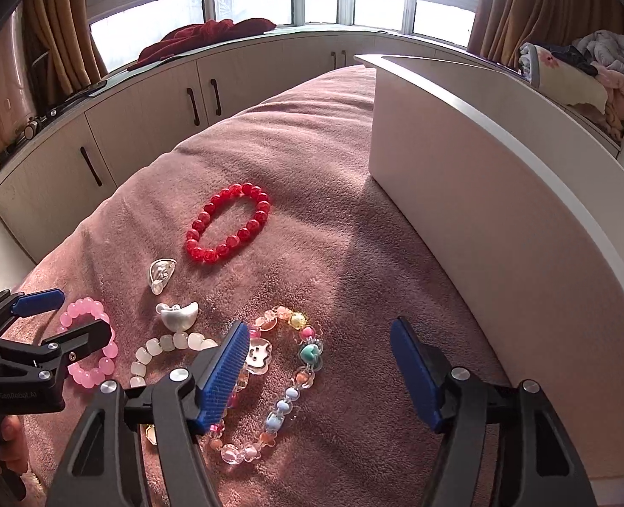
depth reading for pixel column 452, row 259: 0.139 meters.
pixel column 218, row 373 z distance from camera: 0.080 meters.
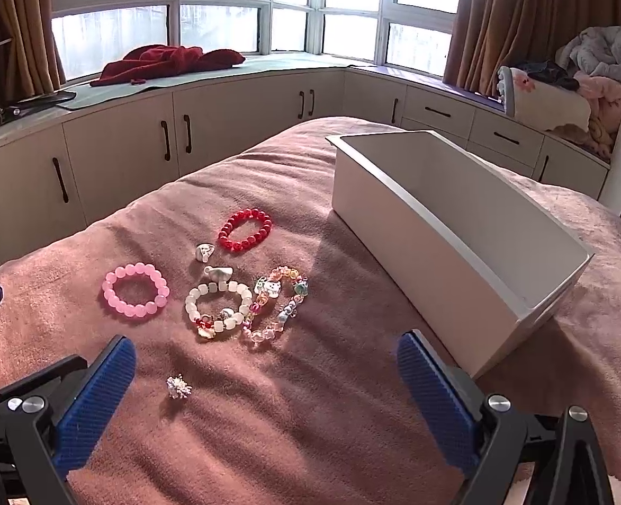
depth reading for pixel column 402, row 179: 0.461 meters.
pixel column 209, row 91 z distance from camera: 0.940 meters.
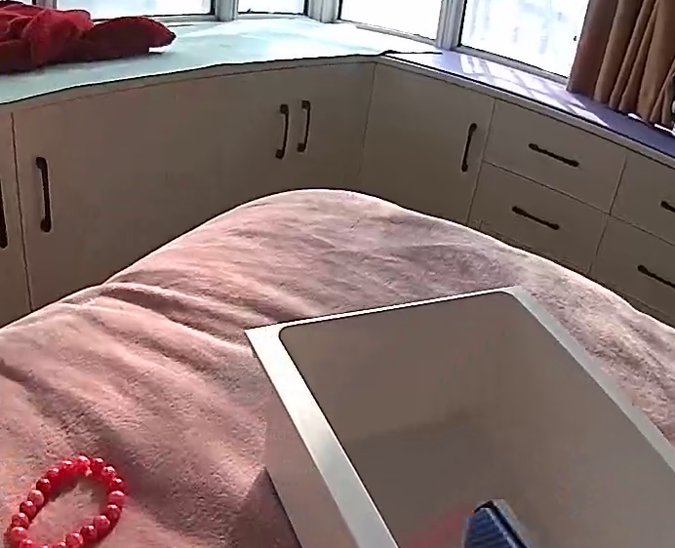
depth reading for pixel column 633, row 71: 1.582 meters.
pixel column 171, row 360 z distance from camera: 0.414 meters.
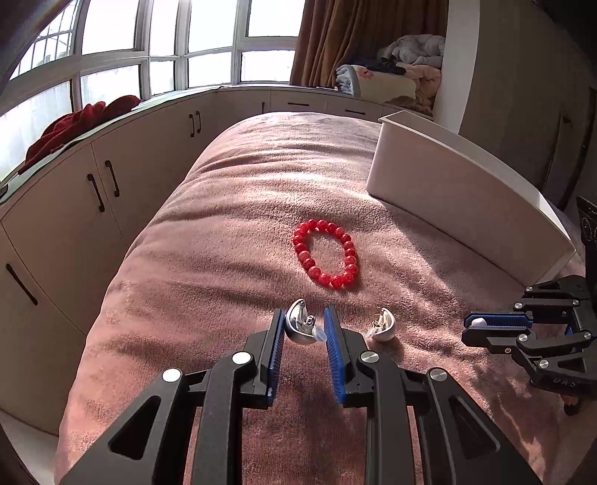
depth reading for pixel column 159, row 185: 0.798 meters.
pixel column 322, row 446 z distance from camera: 0.099 meters.
